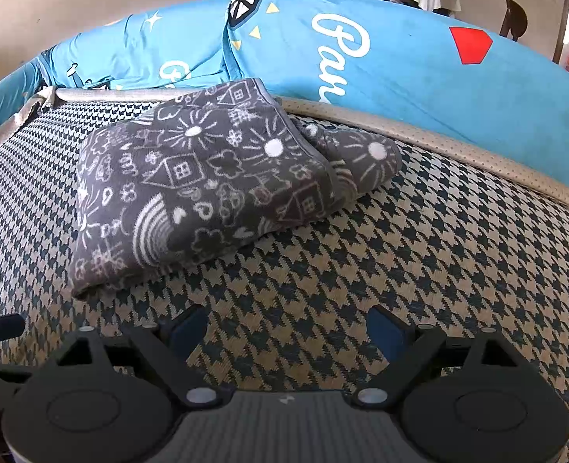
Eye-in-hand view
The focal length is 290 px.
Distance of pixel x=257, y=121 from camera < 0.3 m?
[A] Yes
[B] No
[A] Yes
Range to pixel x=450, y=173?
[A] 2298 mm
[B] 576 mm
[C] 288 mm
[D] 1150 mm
[C] 288 mm
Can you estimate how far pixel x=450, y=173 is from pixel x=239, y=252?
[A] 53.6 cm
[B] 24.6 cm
[B] 24.6 cm
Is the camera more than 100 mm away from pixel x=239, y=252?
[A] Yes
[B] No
[A] Yes
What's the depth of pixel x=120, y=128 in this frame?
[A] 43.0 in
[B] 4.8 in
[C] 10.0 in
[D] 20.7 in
[C] 10.0 in
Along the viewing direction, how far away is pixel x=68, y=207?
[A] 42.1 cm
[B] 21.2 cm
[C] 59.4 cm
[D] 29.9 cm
[D] 29.9 cm
